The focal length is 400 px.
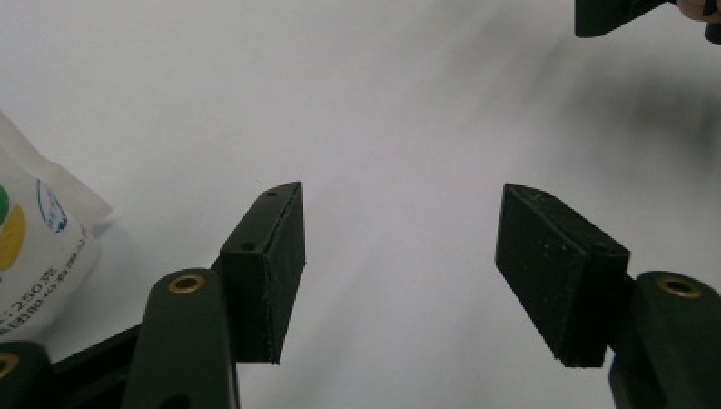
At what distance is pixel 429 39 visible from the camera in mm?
282

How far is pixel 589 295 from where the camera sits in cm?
7.2

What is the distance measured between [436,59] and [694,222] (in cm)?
19.5

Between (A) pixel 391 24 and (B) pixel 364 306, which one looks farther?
(A) pixel 391 24

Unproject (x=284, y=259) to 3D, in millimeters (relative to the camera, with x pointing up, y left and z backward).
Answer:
(-12, 16, -85)

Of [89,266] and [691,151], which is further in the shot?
[691,151]

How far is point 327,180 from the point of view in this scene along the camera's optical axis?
0.665ft

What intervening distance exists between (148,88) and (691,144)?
363 mm

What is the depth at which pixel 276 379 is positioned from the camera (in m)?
0.151

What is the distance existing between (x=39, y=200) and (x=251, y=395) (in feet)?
0.314

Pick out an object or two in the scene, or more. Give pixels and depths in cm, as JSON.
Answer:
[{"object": "carton", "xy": [22, 253], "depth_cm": 11.5}]

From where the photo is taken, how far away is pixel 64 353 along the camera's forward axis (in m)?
0.141

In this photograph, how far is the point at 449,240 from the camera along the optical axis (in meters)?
0.199

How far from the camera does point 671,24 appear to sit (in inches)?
14.70

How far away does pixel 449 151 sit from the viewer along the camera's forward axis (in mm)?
231

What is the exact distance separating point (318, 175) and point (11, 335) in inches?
5.23

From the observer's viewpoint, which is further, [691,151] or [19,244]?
[691,151]

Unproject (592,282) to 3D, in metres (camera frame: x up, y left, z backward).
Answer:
(-0.014, -0.042, -0.071)
